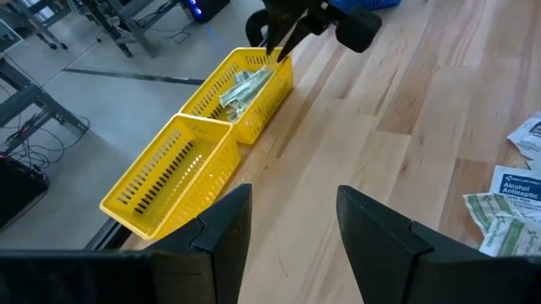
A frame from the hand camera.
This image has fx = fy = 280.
In the pointing direction, the distance still to close between the jaws and the long green-striped strip at (x=517, y=225) is 8 cm.
The up/down offset of the long green-striped strip at (x=517, y=225) from the tool axis, in the tool frame, is 6 cm down.
Relative to my fingers, the long green-striped strip at (x=517, y=225) is on my right.
